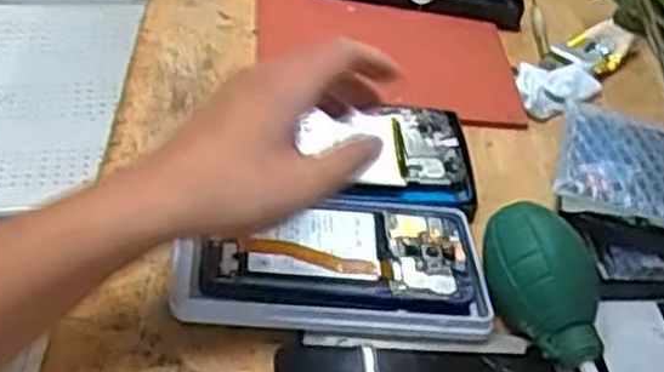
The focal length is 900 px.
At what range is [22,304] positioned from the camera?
415 millimetres

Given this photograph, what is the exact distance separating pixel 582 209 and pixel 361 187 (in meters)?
0.136

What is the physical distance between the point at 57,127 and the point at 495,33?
1.663ft

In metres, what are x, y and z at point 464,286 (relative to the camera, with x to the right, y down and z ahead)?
(0.077, 0.059, 0.530)

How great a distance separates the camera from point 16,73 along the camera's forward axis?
41.28 inches

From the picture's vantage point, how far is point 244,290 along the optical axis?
503 millimetres

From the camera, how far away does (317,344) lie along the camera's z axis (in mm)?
497

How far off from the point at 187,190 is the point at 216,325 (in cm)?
11.0

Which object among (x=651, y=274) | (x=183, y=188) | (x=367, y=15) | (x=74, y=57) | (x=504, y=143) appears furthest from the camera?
(x=74, y=57)

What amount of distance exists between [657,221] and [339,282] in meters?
0.198

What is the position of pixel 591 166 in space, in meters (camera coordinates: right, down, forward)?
(0.161, -0.012, 0.565)

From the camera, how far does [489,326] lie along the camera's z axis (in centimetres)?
51.3

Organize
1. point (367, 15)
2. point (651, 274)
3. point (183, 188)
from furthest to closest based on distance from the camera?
1. point (367, 15)
2. point (651, 274)
3. point (183, 188)

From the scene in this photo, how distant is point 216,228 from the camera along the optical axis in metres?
0.434

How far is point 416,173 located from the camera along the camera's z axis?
59.3 centimetres

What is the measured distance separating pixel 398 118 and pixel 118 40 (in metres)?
0.535

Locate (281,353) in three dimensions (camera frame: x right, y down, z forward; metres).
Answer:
(-0.028, 0.092, 0.496)

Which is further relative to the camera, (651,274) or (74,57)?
(74,57)

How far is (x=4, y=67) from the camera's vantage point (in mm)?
1059

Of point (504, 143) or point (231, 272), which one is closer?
point (231, 272)

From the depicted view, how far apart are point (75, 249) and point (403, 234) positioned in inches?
8.47

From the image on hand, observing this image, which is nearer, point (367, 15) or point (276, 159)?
point (276, 159)

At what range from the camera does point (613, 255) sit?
56.5 centimetres
